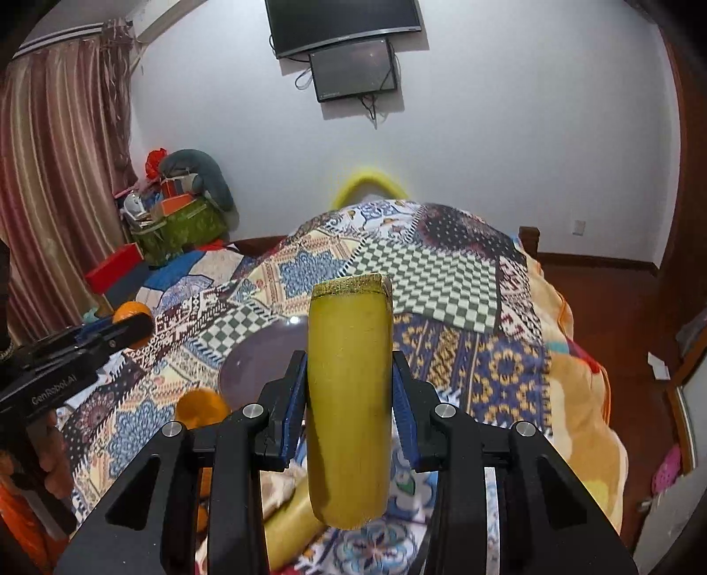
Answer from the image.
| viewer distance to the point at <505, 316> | 33.3cm |
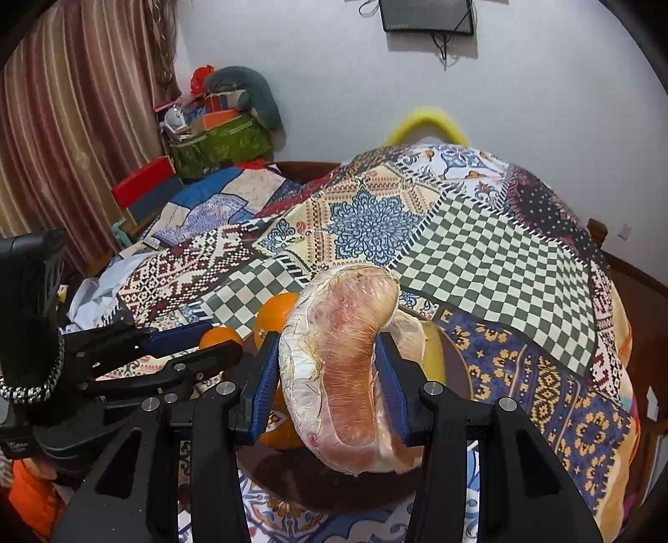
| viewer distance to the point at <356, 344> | 11.1cm |
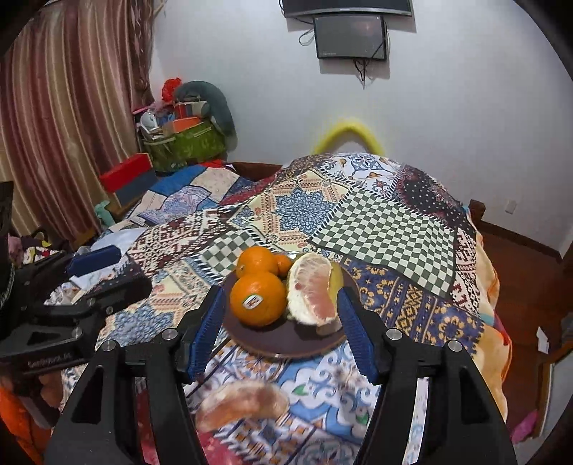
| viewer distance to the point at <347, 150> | 129.5cm |
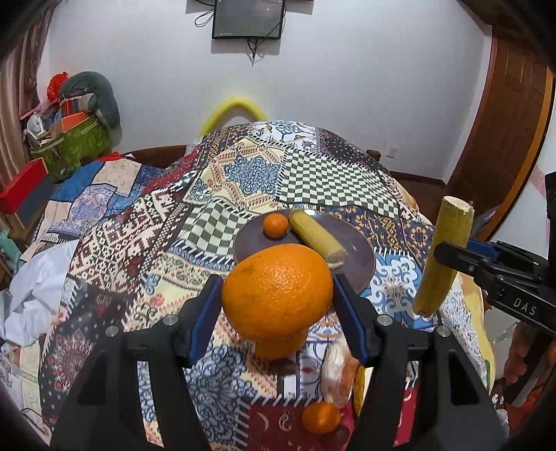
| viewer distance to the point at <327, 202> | 40.1cm |
